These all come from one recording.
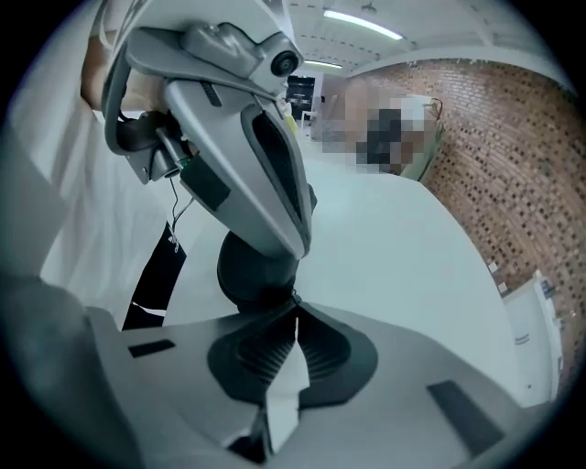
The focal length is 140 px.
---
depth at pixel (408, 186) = 33.4 cm
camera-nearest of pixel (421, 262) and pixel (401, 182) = pixel (421, 262)
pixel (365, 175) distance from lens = 33.8 cm
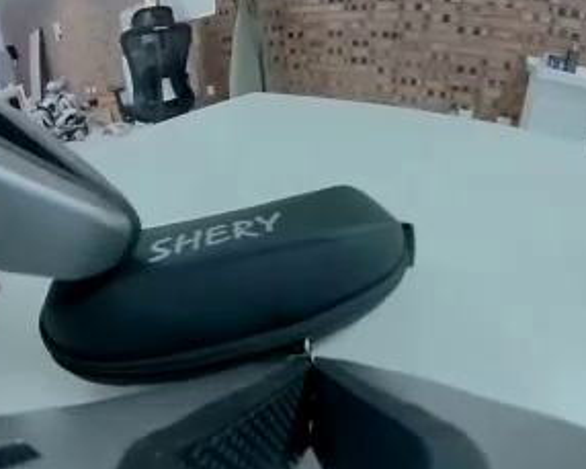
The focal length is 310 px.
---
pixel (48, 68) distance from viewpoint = 480.0 cm
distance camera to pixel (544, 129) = 112.6 cm
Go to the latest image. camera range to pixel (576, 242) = 18.0 cm
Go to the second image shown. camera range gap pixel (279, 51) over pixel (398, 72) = 39.1 cm
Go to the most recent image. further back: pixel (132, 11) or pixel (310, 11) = pixel (132, 11)
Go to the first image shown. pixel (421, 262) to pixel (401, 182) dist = 28.8 cm
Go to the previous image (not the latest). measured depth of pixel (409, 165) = 131.8 cm
